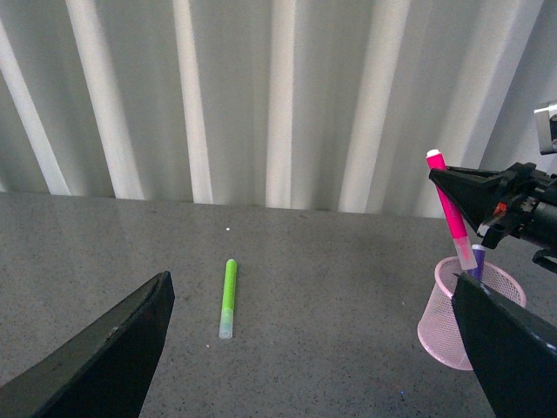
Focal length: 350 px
Question: In a straight line, how far is the pink pen @ (436,161) from the fingertips? [centimetres]
Answer: about 26.7 centimeters

